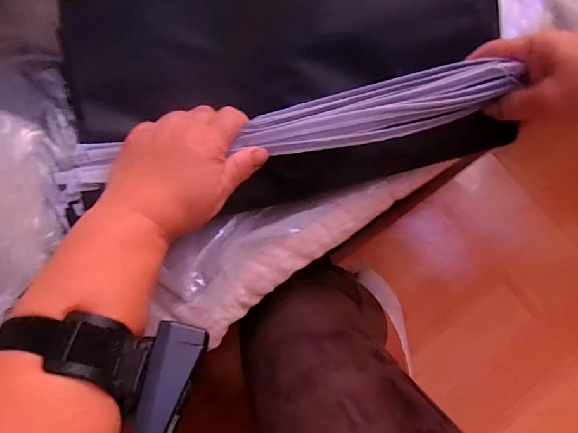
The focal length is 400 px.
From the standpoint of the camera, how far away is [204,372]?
0.978 meters

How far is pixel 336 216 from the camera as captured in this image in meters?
0.377

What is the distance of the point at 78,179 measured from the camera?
0.321 m

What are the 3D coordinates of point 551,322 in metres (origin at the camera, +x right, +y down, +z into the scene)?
(0.509, 0.206, 0.780)

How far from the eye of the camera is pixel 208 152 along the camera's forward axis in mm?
302

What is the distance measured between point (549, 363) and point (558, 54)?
699mm

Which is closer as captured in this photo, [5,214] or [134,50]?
[5,214]

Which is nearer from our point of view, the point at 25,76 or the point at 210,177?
the point at 210,177

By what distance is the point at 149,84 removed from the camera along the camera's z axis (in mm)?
359

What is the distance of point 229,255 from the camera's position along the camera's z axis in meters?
0.368

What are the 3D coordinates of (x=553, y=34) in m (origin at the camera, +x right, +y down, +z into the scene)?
(0.191, -0.132, 0.291)

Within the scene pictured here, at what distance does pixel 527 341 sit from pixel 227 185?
75.6 cm

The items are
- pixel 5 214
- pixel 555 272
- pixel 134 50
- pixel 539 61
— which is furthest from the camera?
pixel 555 272

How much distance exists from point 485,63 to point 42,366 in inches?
14.53

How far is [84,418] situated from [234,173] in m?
0.186

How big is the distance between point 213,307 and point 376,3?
30.1 cm

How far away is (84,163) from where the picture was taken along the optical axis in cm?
33.3

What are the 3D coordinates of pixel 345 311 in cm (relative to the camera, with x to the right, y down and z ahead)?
(6.1, 10.3, 43.5)

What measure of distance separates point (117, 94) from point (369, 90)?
218 millimetres

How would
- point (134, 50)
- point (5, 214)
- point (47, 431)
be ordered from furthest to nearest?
point (134, 50) > point (5, 214) > point (47, 431)

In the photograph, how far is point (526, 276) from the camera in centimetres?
79.9

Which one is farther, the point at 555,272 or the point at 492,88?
the point at 555,272

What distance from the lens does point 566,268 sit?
0.773m
